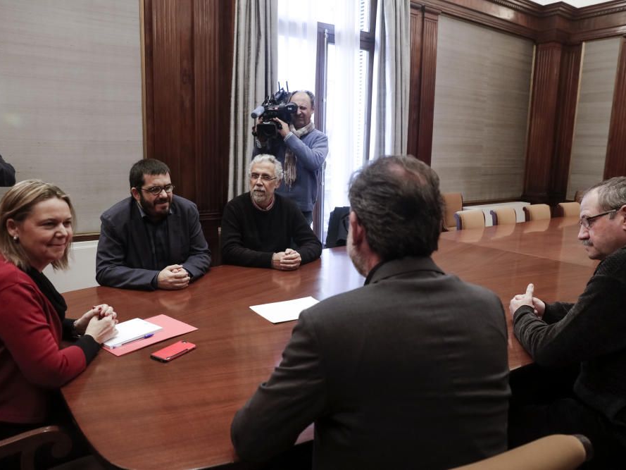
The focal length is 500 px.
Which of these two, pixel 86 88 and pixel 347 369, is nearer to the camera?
pixel 347 369

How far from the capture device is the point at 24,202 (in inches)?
55.2

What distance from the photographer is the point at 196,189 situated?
390 cm

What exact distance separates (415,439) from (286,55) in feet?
12.5

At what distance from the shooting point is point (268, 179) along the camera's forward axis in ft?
8.87

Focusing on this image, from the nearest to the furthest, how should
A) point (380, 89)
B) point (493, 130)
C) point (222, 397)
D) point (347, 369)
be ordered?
1. point (347, 369)
2. point (222, 397)
3. point (380, 89)
4. point (493, 130)

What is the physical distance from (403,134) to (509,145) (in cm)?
239

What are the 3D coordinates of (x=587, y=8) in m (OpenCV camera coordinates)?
(3.47, -2.87, 6.42)

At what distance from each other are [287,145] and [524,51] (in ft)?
15.4

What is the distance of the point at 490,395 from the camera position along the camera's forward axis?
0.94 m

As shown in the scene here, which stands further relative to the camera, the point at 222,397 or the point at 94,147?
the point at 94,147

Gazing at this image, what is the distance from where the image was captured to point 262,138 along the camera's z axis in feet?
11.3

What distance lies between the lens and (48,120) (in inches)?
126

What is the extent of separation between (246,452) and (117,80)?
3150mm

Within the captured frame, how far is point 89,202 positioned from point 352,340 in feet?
10.1

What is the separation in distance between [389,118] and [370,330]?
430 centimetres

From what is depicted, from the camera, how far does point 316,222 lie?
4.62 m

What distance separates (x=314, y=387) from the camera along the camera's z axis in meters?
0.86

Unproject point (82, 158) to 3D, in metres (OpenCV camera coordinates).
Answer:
(-1.56, -0.52, 3.38)

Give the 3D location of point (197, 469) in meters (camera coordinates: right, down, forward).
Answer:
(-0.22, 0.44, 0.95)

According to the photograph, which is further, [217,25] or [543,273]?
[217,25]

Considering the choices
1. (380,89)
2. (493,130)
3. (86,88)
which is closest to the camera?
(86,88)

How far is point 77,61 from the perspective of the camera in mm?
3278
